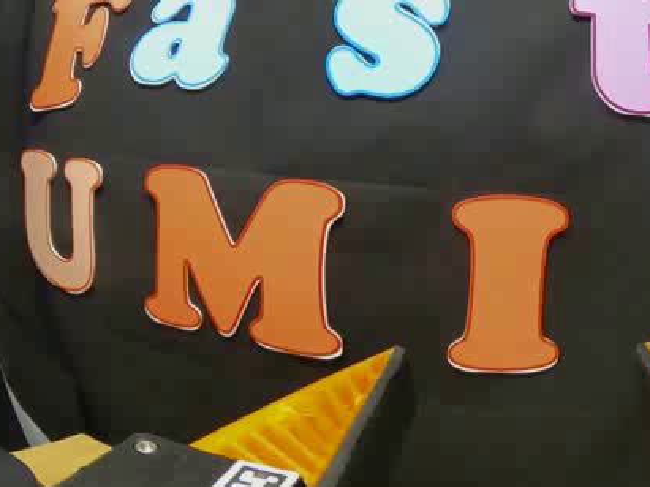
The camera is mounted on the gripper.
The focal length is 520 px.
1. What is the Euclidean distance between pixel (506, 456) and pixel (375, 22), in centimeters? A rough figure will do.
My estimate is 79 centimeters.
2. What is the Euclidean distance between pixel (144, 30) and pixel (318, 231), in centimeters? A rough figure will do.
My estimate is 56 centimeters.
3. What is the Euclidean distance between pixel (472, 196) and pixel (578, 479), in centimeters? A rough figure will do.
My estimate is 54 centimeters.
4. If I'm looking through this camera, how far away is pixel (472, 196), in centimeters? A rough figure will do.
Around 69 centimeters.
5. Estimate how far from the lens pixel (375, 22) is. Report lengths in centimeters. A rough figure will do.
Pixel (375, 22) sits about 72 centimeters away.
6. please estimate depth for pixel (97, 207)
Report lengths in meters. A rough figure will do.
About 0.90 meters from the camera.
